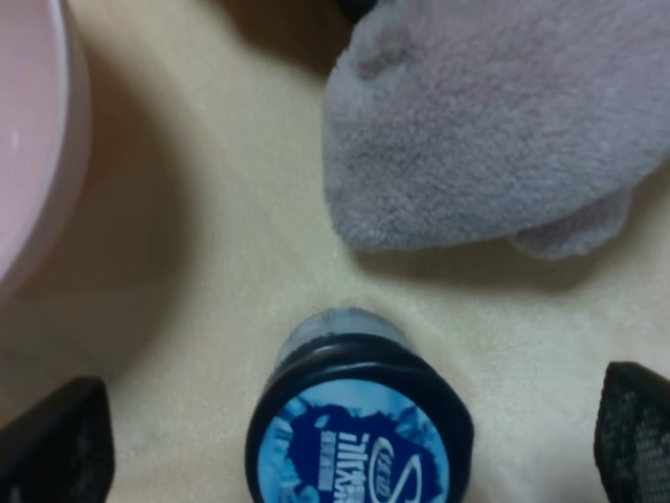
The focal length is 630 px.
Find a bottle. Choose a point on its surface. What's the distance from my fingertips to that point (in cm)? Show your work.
Where the fingertips would meet: at (357, 417), depth: about 12.0 cm
Bottle: at (357, 423), depth: about 12.5 cm
Forward = object depth - fingertip depth = 12.5 - 12.0 = 0.5 cm
Right of the fingertips: about 0.0 cm
Down from the fingertips: about 0.3 cm
Distance = sqrt(forward^2 + right^2 + down^2) = sqrt(0.5^2 + 0.0^2 + 0.3^2) = 0.6 cm
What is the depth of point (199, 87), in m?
0.210
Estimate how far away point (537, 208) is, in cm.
15.4
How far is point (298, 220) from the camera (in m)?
0.212
